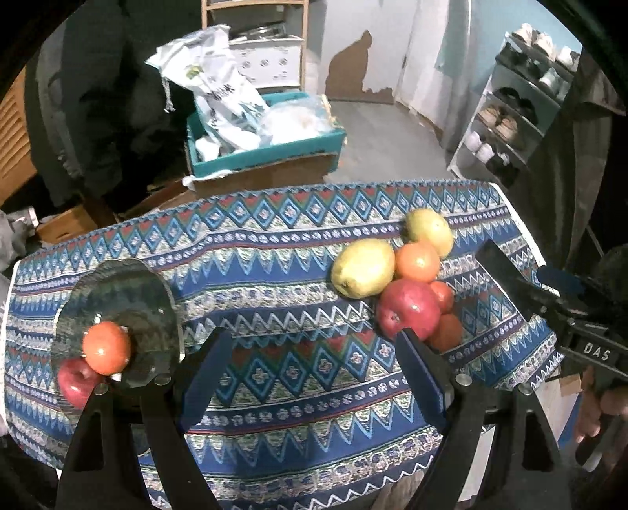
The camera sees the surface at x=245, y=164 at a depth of 462 millimeters.
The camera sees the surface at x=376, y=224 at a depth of 349 millimeters.
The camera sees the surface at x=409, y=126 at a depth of 1345 millimeters.
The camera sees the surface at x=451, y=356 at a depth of 257 millimeters.
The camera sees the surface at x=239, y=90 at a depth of 479 millimeters.
